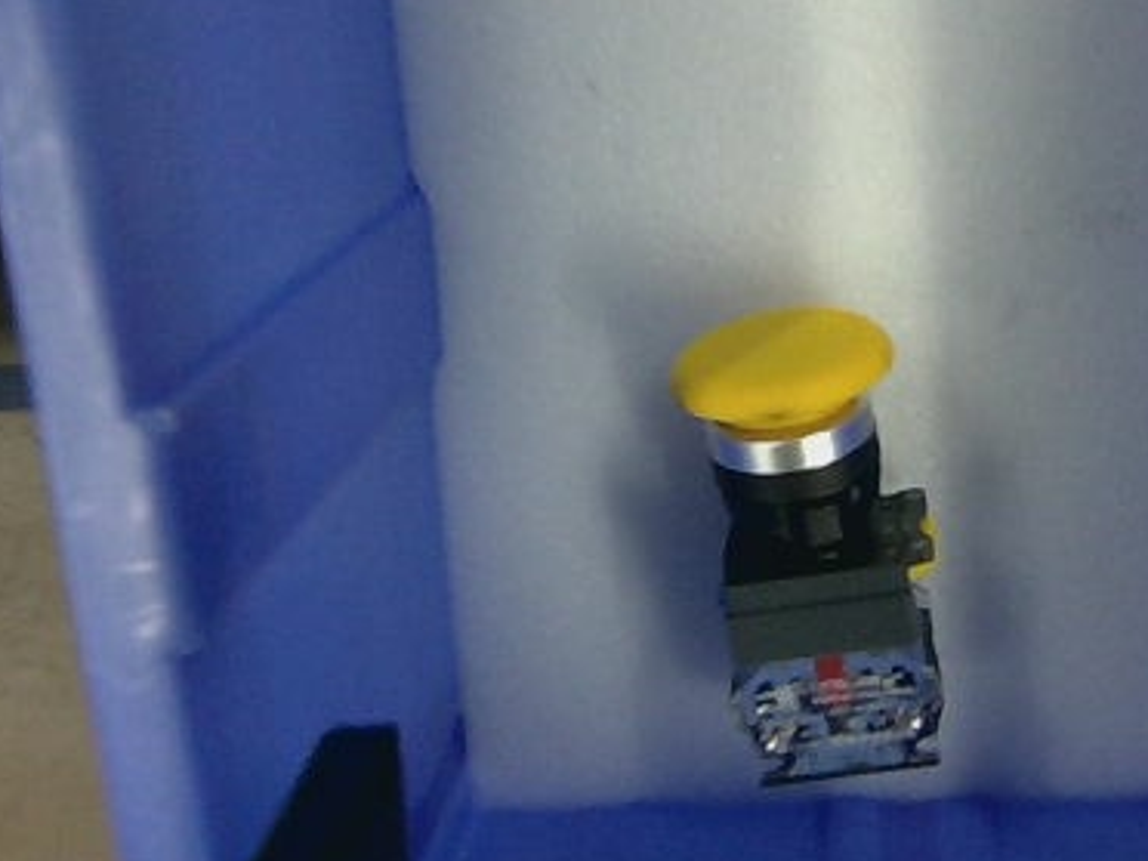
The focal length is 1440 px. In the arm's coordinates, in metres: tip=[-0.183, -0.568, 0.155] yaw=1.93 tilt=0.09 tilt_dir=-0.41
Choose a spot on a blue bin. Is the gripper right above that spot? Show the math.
Blue bin: at (220, 612)
Where the gripper would land: (825, 457)
Gap right in the picture ~ -0.083 m
Gap up in the picture ~ 0.002 m
Picture right, in the arm's axes = (cos(yaw), sin(yaw)) = (cos(1.93), sin(1.93)) = (-0.352, 0.936)
Picture up, in the arm's axes = (-sin(yaw), cos(yaw)) = (-0.936, -0.352)
Move = gap right * picture right + gap up * picture up = -0.083 * (-0.352, 0.936) + 0.002 * (-0.936, -0.352) = (0.027, -0.078) m
New position = tip + move = (-0.183, -0.568) + (0.027, -0.078) = (-0.156, -0.646) m
Distance to move = sqrt(0.027**2 + (-0.078)**2) = 0.083 m
Lined up (within 0.02 m)? 0.083 >= 0.02, so no
